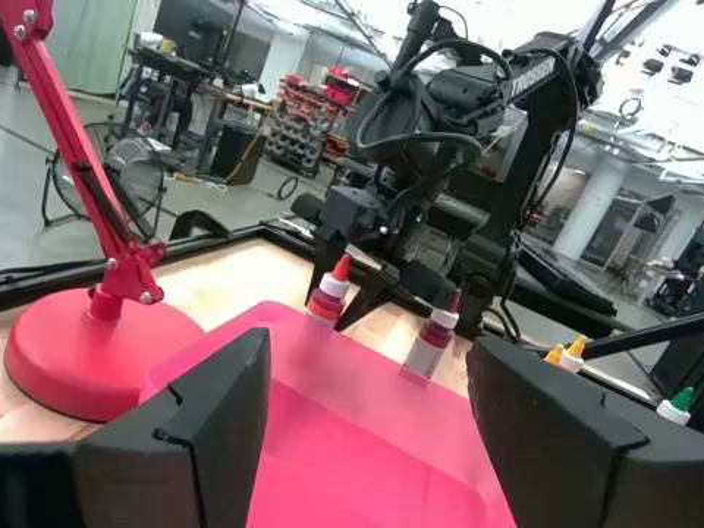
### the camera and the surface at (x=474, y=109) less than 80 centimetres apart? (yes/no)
yes

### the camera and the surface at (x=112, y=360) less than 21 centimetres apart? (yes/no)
no

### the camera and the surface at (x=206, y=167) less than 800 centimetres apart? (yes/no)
yes

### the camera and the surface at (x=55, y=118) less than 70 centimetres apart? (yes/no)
yes

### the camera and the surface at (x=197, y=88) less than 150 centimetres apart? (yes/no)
no

